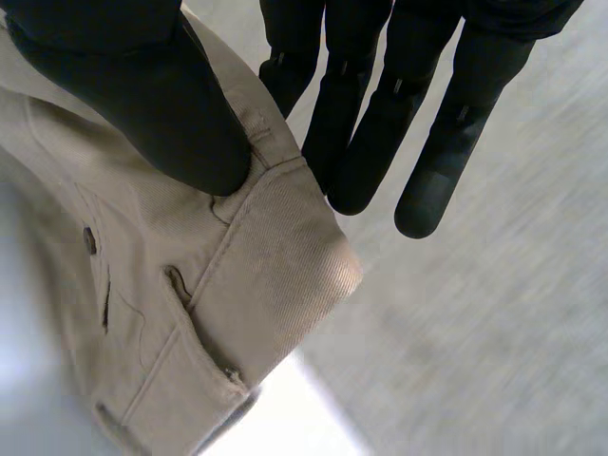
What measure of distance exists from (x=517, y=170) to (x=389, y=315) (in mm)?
270

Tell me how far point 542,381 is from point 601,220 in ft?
0.728

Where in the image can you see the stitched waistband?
(276,256)

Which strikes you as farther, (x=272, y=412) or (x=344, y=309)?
(x=344, y=309)

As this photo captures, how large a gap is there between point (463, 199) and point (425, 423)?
32.0 centimetres

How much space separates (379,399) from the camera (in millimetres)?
541

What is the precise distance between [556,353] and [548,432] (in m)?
0.101

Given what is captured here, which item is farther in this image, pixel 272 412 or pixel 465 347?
pixel 465 347

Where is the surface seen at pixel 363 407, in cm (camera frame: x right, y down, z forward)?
(9.2, 26.8, 54.7)

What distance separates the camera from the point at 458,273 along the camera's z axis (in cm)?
52.4

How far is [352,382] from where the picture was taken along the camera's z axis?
55.3cm

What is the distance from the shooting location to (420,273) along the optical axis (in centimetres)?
53.8

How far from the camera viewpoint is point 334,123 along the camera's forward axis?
0.138 meters

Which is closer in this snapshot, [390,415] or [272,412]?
[272,412]

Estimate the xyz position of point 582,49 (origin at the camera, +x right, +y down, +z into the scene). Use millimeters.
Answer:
(383, -238, 504)

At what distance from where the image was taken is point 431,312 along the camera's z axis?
1.736 ft

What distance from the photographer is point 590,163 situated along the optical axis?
488 millimetres

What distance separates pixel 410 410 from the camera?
52.7 cm
